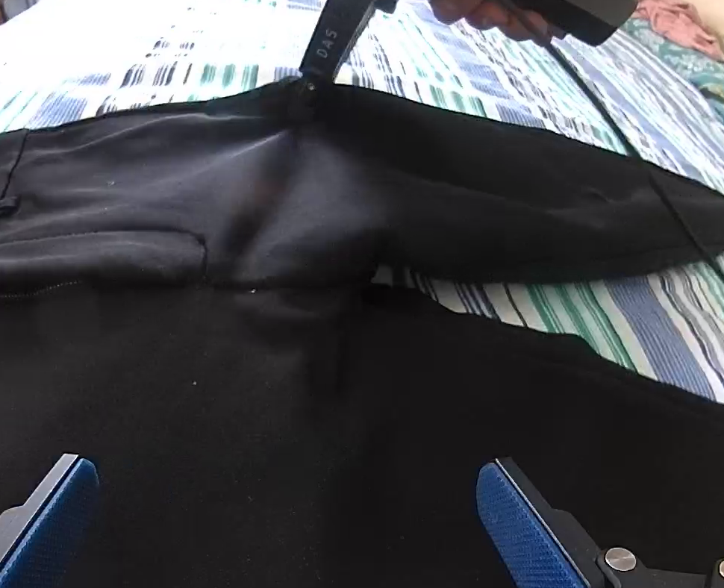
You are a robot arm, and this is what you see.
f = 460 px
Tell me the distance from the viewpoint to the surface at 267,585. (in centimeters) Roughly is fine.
11 centimeters
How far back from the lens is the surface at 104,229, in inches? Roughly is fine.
8 inches
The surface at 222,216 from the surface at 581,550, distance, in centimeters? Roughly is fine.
19 centimeters
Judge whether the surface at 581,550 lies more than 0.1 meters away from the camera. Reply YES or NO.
NO
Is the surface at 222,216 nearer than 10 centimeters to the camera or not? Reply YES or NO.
NO
